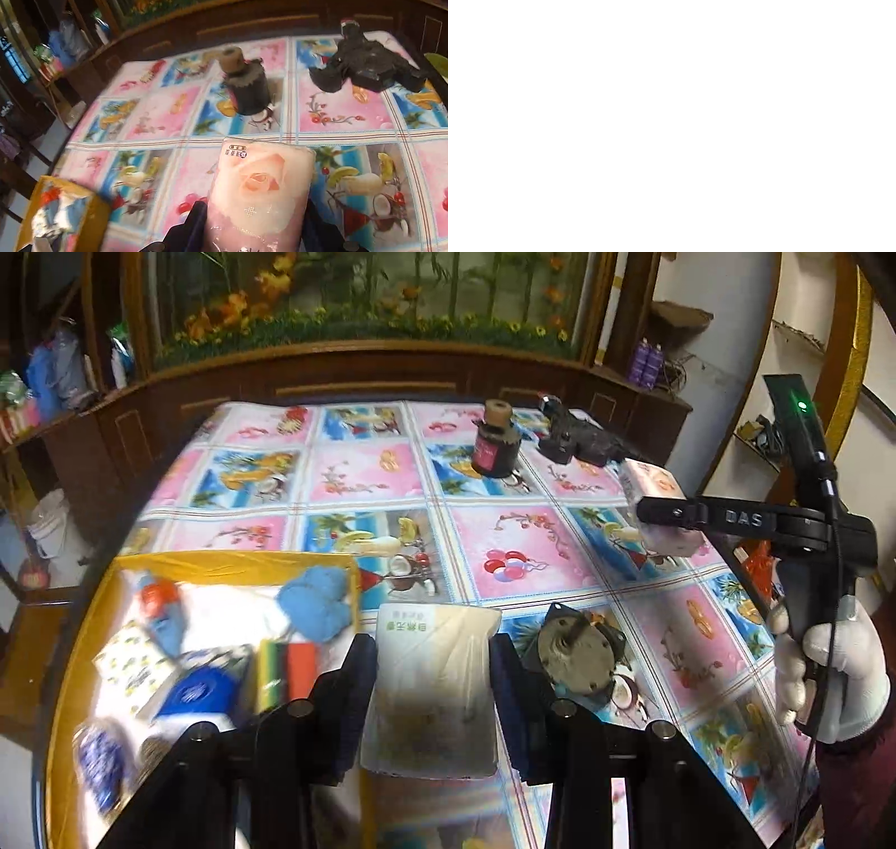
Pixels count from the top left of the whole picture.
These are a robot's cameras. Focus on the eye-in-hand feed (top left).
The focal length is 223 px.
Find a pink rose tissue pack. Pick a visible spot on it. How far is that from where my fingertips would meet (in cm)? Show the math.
Where the fingertips would meet: at (254, 212), depth ≈ 12.9 cm
Pink rose tissue pack: at (260, 208), depth ≈ 10.8 cm
Forward = object depth - fingertip depth = 10.8 - 12.9 = -2.1 cm
Right of the fingertips ≈ 0.3 cm
Down from the fingertips ≈ -0.8 cm
Distance = √(forward² + right² + down²) = √((-2.1)² + 0.3² + (-0.8)²) = 2.3 cm
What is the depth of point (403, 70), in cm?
27.8
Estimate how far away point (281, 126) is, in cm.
30.1
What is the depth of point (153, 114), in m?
0.387
